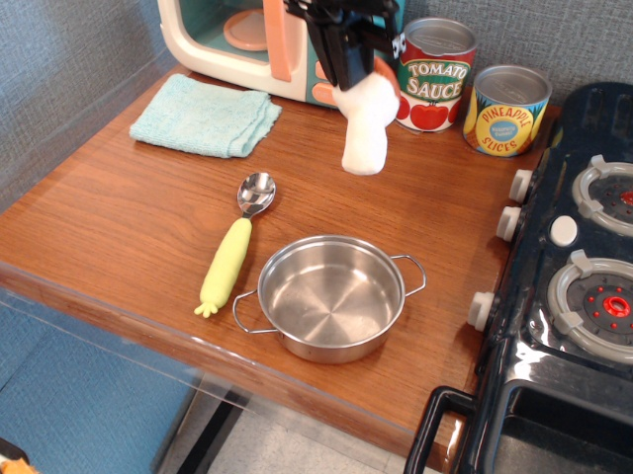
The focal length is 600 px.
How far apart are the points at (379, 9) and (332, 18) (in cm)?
5.0
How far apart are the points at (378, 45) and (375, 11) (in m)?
0.023
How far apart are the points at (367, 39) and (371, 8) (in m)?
0.022
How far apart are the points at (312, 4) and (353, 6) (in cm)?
6.0
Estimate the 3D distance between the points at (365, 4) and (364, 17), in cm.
0.9
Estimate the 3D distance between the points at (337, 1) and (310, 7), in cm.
5.2
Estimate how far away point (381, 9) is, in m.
0.342
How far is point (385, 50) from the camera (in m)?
0.358
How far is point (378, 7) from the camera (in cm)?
34.4
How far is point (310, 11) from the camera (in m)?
0.397
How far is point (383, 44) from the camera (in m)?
0.356
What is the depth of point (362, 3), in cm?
35.1
